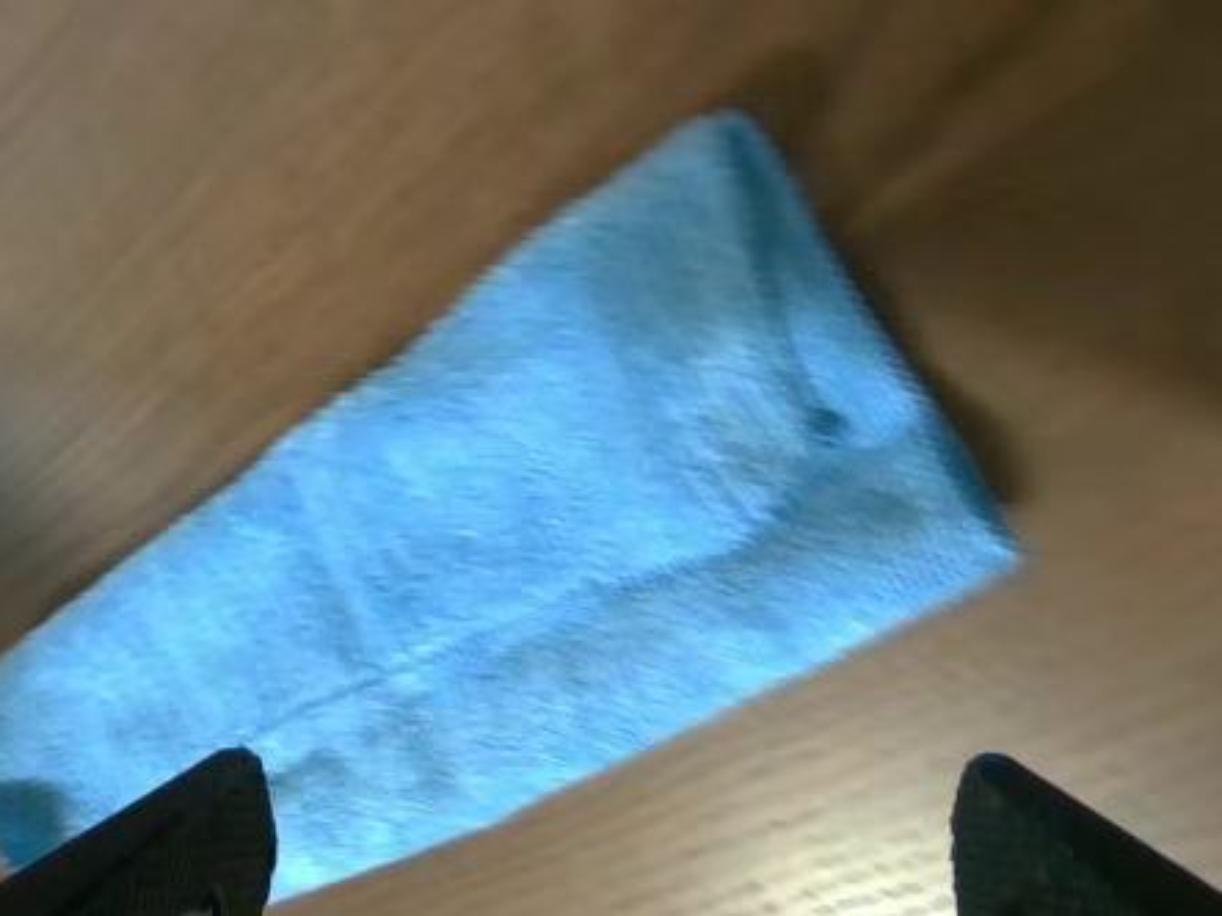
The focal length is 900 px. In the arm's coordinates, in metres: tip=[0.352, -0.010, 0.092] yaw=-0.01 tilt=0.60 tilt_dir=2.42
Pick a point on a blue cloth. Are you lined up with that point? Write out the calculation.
Blue cloth: pixel (638, 495)
Spot straight below the gripper: (807, 660)
Gap right in the picture ≈ -0.034 m
Gap up in the picture ≈ 0.031 m
Picture right, in the arm's axes = (cos(yaw), sin(yaw)) = (cos(-0.01), sin(-0.01)) = (1.000, -0.010)
Picture up, in the arm's axes = (-sin(yaw), cos(yaw)) = (0.010, 1.000)
Move = gap right × picture right + gap up × picture up = -0.034 × (1.000, -0.010) + 0.031 × (0.010, 1.000) = (-0.034, 0.031) m
New position = tip + move = (0.352, -0.010) + (-0.034, 0.031) = (0.318, 0.021) m
Distance to move = √((-0.034)² + 0.031²) = 0.046 m
Lined up (within 0.02 m)? 0.046 ≥ 0.02, so no
